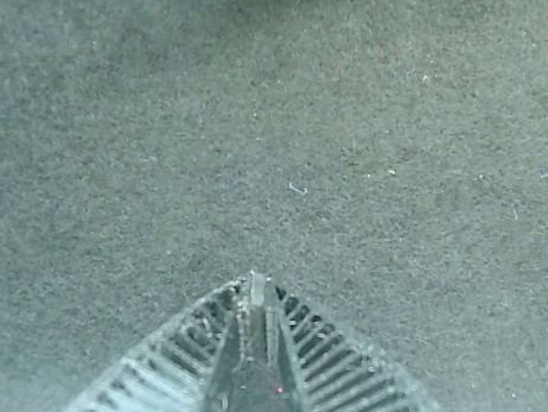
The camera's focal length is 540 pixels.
**depth from camera for the spot at pixel x=166, y=89
Report lengths in centimetres.**
around 15.0 cm

**Estimate the distance between the camera and the spot at pixel x=463, y=305. Report lengths in centimetres.**
around 14.1 cm

**What's the distance between the spot at pixel x=463, y=305 and the spot at pixel x=359, y=245 in centimetres?**
around 3.1 cm

**Is the spot at pixel x=359, y=245 more distant from the camera than 7 cm?**
yes

**How far away does the spot at pixel x=284, y=196 sit from the point where this was shot in centimetres?**
around 14.6 cm

